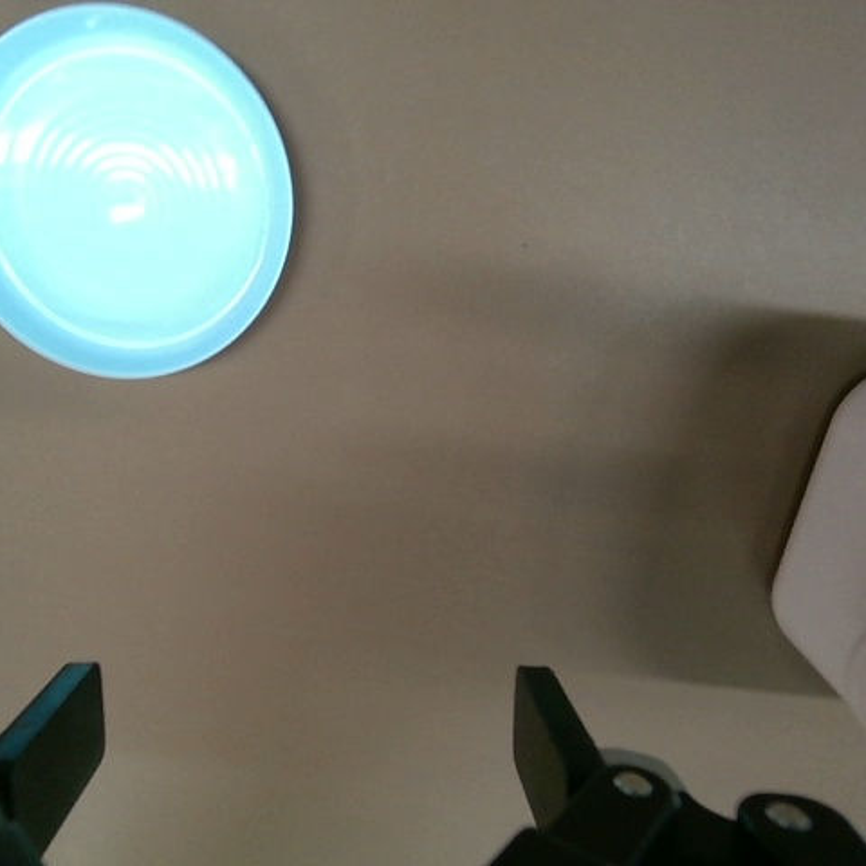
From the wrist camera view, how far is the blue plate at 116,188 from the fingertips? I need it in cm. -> 31.3
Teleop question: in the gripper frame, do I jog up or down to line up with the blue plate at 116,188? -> up
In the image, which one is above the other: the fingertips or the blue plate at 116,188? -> the blue plate at 116,188
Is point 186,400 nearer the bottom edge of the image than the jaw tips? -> no
